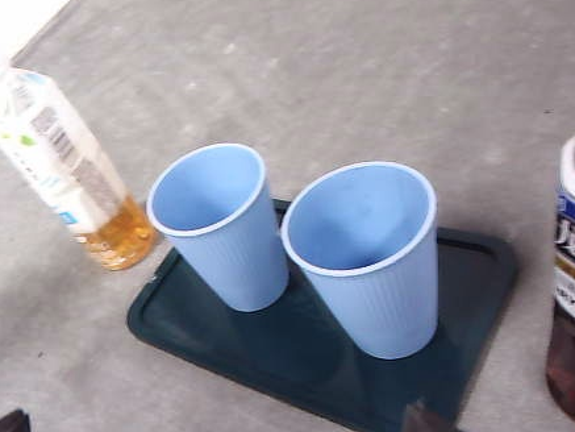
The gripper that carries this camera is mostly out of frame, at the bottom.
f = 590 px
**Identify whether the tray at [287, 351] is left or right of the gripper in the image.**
right

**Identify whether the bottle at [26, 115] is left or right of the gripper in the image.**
left

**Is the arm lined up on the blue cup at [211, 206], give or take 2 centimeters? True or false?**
False

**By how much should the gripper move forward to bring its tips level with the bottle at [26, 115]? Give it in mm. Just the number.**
321

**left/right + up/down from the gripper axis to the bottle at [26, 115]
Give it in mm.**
131 left and 32 up

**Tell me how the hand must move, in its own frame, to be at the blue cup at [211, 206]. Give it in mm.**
4 left, 31 down and 317 forward

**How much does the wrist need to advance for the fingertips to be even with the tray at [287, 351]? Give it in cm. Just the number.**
26.6

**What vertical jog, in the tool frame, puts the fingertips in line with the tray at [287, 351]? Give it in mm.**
122 down

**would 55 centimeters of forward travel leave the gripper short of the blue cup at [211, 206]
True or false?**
False

